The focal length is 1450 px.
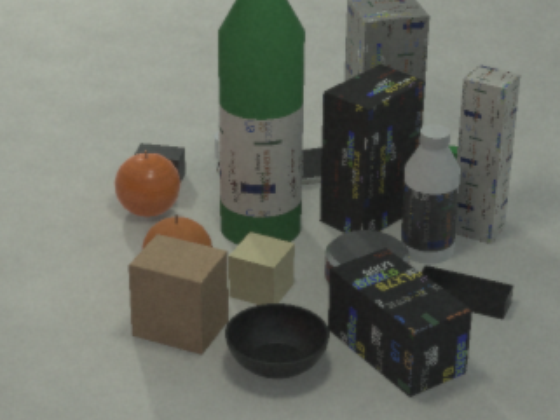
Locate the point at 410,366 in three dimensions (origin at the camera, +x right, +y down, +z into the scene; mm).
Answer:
(117, 141, 1314)

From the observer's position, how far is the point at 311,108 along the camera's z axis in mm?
1825

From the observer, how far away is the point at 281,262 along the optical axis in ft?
4.723

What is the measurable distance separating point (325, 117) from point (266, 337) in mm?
262

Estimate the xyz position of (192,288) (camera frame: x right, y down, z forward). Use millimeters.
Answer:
(-81, 73, 1345)

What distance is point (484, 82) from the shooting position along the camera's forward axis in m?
1.470

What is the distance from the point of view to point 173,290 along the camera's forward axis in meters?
1.355

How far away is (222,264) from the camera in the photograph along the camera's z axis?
1.380 m

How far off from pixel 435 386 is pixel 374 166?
0.275 metres

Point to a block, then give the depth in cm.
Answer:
[473, 291], 144.3 cm

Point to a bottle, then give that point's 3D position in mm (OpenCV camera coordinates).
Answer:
[260, 108], at (-19, -102, 1457)

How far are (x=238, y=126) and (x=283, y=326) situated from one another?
0.217 m

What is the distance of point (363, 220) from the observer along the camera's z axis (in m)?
1.543

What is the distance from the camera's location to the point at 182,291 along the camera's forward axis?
1352mm

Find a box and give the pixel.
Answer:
(368, 147)

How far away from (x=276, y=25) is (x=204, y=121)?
38.6 cm

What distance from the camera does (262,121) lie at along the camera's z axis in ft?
4.803
